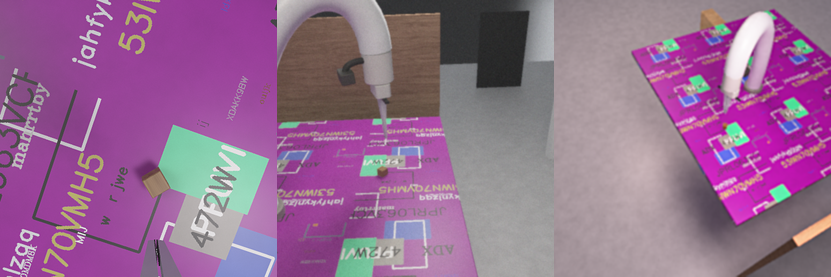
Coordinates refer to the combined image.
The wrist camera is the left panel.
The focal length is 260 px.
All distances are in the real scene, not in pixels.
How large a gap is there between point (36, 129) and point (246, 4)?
0.792 ft

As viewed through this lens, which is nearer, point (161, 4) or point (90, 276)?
point (161, 4)

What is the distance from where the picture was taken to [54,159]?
0.261m

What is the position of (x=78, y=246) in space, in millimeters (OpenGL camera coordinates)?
(-62, -112, -268)

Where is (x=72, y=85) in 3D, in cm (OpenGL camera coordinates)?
(-6.5, 5.2, -25.5)

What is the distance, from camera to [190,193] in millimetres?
265

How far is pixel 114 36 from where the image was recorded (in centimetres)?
25.2

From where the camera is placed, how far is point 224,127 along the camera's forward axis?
26.0cm

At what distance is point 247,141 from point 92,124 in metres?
0.160

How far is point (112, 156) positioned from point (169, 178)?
6.3 cm

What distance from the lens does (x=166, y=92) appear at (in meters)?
0.257

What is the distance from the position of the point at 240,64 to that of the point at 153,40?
0.295 ft

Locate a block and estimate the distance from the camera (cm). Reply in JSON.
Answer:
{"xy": [155, 182], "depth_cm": 24.3}

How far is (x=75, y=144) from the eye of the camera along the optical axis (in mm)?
260

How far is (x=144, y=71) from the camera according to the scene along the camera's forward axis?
0.836 ft

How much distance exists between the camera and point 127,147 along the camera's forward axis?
0.855 ft
